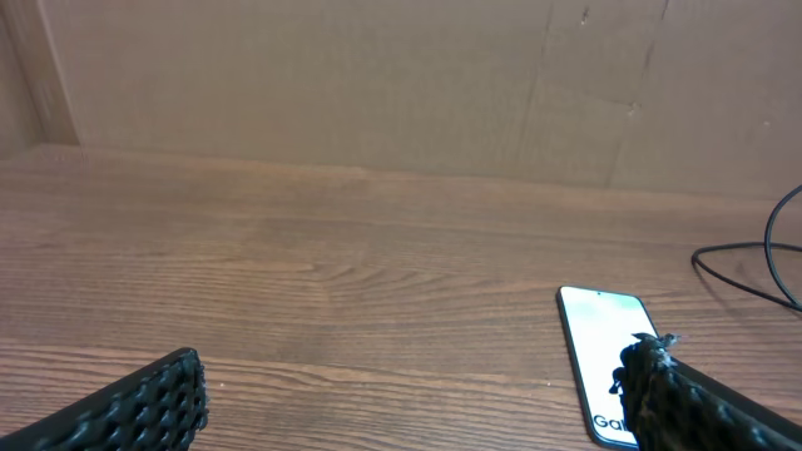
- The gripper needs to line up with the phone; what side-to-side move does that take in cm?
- 17.7 cm right.
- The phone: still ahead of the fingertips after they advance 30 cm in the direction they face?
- No.
